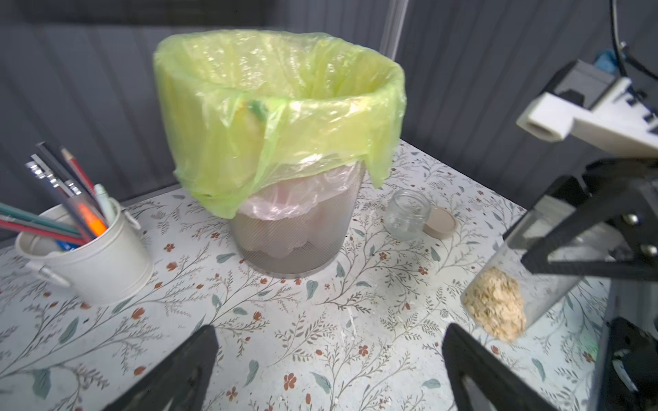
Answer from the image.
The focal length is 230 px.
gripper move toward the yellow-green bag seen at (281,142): Left by 0.038 m; up by 0.046 m; forward by 0.125 m.
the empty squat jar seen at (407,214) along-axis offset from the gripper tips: 0.315 m.
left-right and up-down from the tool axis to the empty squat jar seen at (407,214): Right by 0.148 m; down by 0.123 m.
